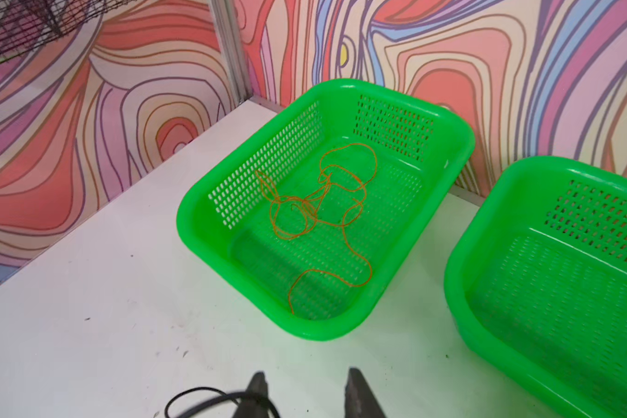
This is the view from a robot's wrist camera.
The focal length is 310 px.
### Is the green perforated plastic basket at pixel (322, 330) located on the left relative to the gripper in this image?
No

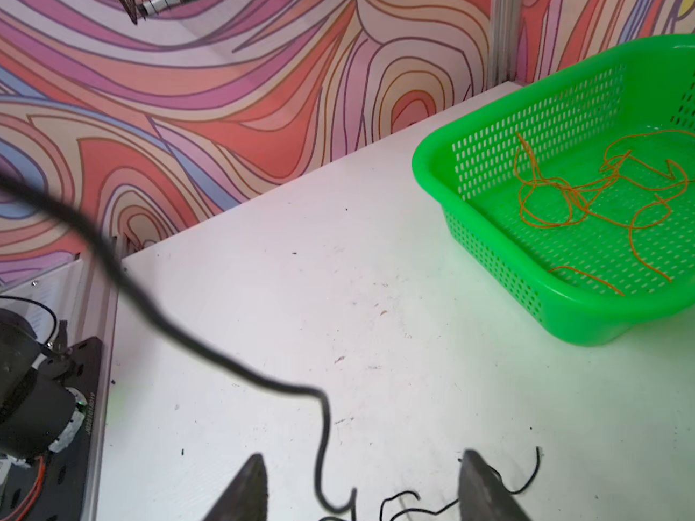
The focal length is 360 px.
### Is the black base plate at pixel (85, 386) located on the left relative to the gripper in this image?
Yes

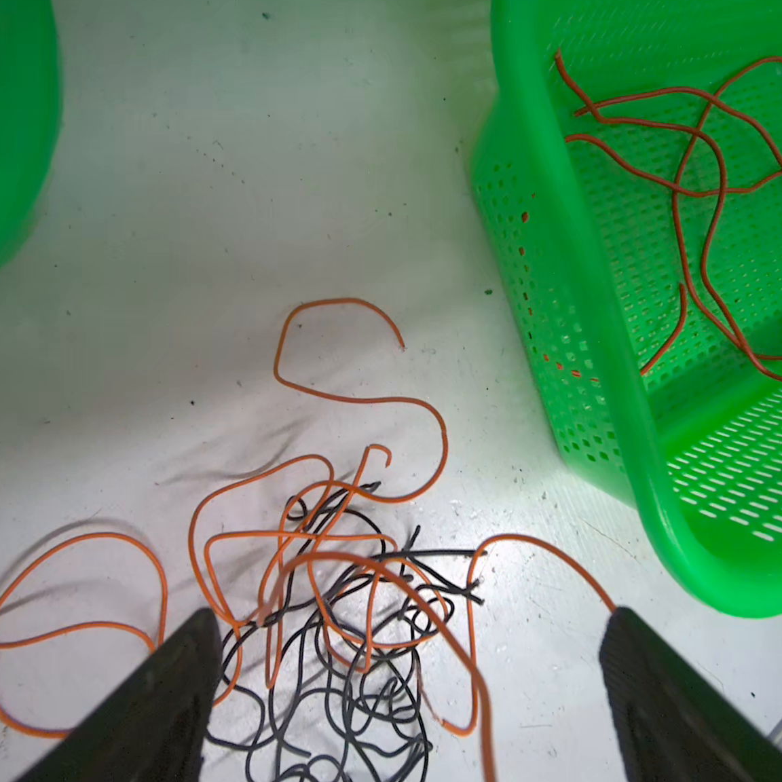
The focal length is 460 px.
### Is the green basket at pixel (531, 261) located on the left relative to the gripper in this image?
No

